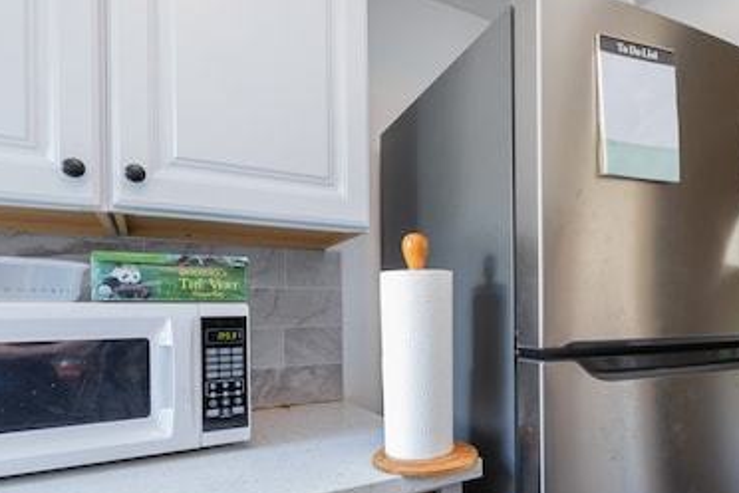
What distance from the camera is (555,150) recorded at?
2.42ft

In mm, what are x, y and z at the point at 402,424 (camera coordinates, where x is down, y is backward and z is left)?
(289, -774, -57)

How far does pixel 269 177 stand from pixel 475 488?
731 millimetres

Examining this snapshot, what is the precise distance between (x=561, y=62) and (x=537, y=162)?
16 centimetres

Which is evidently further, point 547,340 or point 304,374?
point 304,374

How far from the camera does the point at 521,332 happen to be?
737 millimetres

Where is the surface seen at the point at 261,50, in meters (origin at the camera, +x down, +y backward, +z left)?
(-0.38, -1.10, 0.19)

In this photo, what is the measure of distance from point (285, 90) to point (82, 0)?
0.34m

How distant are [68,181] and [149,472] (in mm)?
505

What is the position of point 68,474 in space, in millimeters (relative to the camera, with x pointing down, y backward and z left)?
(379, -878, 477)

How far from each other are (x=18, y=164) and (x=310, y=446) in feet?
2.21

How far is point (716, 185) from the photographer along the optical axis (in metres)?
0.82

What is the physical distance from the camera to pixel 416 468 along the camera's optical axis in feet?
2.39

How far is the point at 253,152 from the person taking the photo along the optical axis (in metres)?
1.07

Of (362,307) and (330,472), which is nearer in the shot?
(330,472)

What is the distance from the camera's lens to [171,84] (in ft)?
3.42

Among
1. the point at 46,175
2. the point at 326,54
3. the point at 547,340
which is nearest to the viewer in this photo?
the point at 547,340

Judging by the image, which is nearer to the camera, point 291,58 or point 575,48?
point 575,48

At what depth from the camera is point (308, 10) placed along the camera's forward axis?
3.75 ft

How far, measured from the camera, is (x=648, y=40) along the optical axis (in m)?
0.79

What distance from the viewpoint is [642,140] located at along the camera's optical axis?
2.49 ft

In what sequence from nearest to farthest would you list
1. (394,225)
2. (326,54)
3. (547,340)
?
1. (547,340)
2. (326,54)
3. (394,225)

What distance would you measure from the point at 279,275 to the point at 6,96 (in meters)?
0.65
